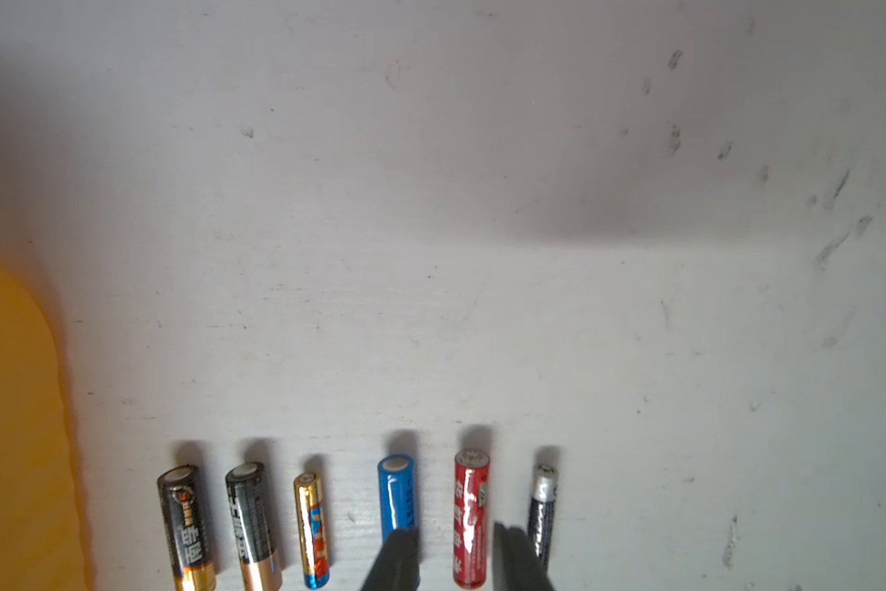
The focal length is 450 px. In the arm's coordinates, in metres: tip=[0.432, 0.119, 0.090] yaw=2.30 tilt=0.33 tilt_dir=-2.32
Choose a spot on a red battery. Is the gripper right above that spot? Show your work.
Red battery: pixel (470, 494)
Where the gripper would land: (456, 413)
Error right in the image ~ 0.006 m
Error up in the image ~ -0.024 m
Image right, in the arm's axes = (cos(yaw), sin(yaw)) = (cos(2.30), sin(2.30)) = (-0.666, 0.746)
Image up, in the arm's axes = (-sin(yaw), cos(yaw)) = (-0.746, -0.666)
Move = error right * image right + error up * image up = 0.006 * (-0.666, 0.746) + (-0.024) * (-0.746, -0.666) = (0.014, 0.020) m
Goal = tip + move = (0.432, 0.119) + (0.014, 0.020) = (0.446, 0.139) m
Length of the move = sqrt(0.014**2 + 0.020**2) = 0.024 m
Lined up (within 0.02 m)? 0.024 >= 0.02, so no
